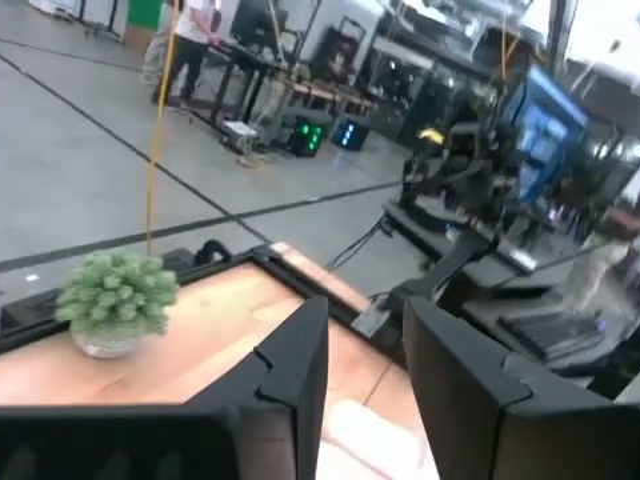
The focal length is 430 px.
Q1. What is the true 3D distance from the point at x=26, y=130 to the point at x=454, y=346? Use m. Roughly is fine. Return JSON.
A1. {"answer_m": 3.7}

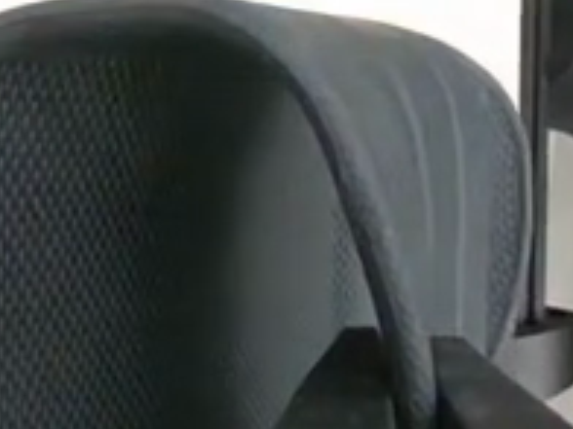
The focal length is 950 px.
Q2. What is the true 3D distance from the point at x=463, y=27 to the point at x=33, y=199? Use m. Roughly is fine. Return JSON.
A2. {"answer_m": 0.2}

